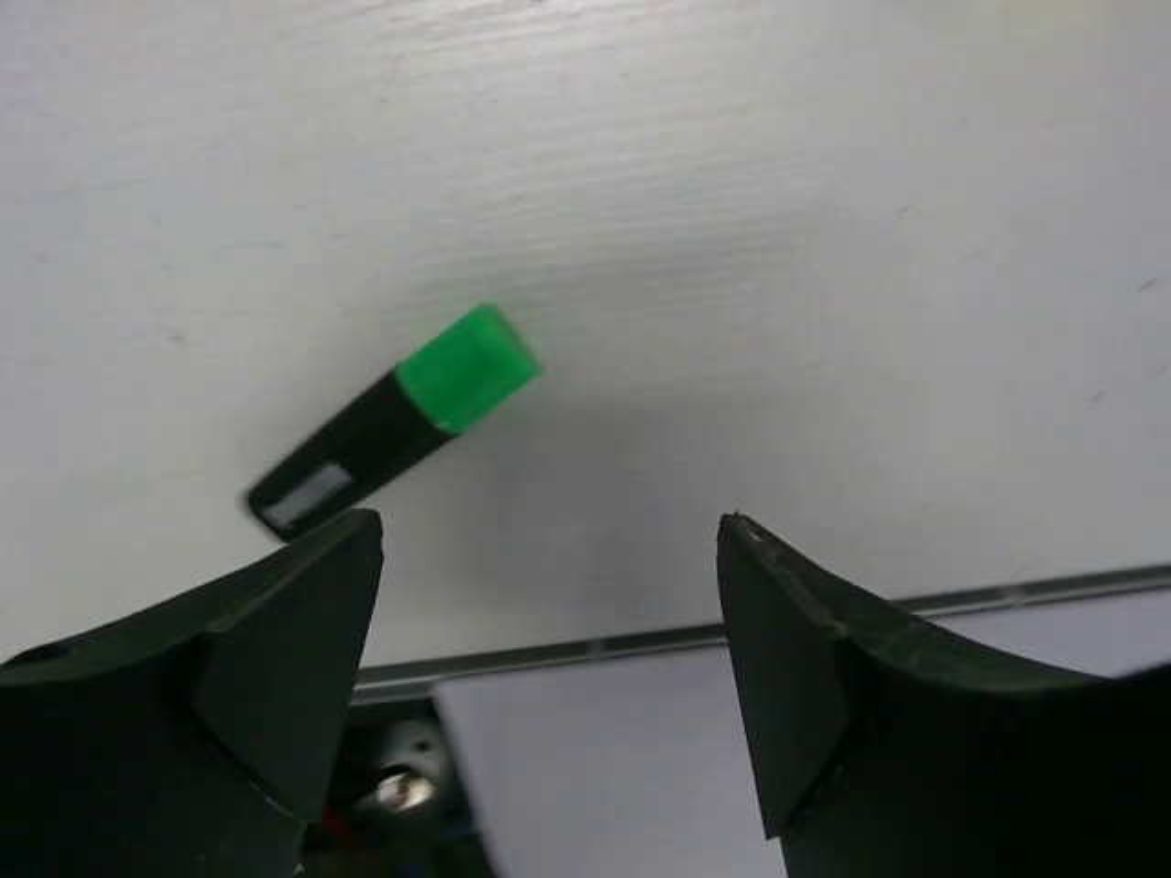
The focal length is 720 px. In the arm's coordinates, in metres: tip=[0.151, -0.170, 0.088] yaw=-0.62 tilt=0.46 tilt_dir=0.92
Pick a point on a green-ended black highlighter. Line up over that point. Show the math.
Green-ended black highlighter: pixel (394, 425)
Where the gripper would land: (553, 395)
Gap right in the image: about -0.047 m
Gap up in the image: about -0.004 m
Image right, in the arm's axes = (cos(yaw), sin(yaw)) = (cos(-0.62), sin(-0.62)) = (0.814, -0.581)
Image up, in the arm's axes = (-sin(yaw), cos(yaw)) = (0.581, 0.814)
Move = gap right * image right + gap up * image up = -0.047 * (0.814, -0.581) + (-0.004) * (0.581, 0.814) = (-0.041, 0.024) m
Target = tip + move = (0.151, -0.170) + (-0.041, 0.024) = (0.110, -0.146) m
Distance to move = sqrt((-0.041)^2 + 0.024^2) = 0.048 m
Lined up before the move (within 0.02 m)? 0.048 >= 0.02, so no
